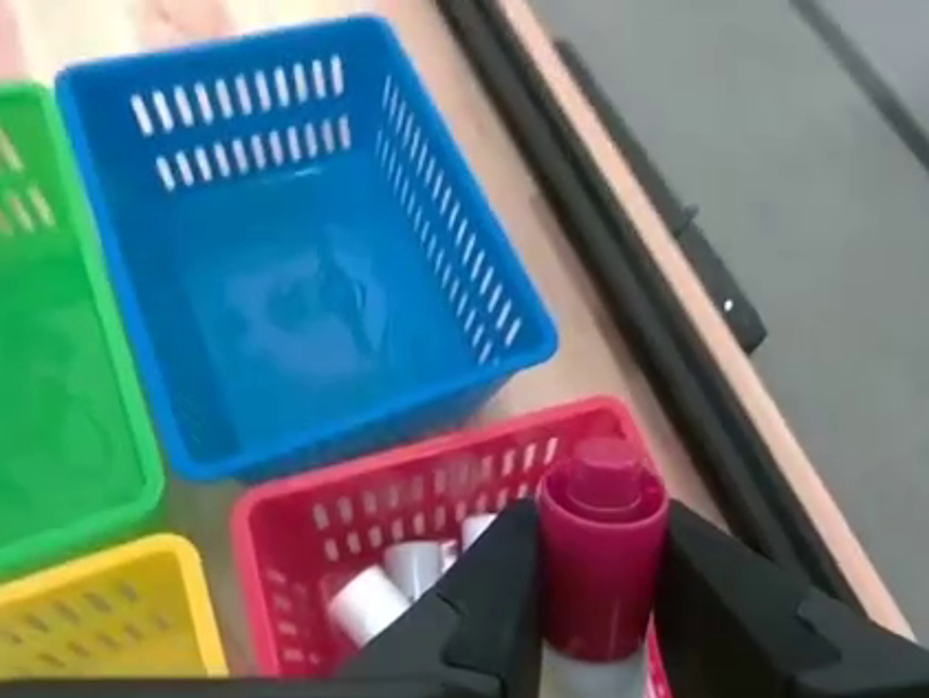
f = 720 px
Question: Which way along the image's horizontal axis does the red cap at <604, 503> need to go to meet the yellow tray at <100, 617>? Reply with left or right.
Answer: Left.

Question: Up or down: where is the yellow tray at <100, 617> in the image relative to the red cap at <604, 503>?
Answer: Down.

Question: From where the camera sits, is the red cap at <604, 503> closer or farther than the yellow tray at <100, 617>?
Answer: Closer.

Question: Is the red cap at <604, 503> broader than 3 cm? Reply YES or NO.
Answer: NO.

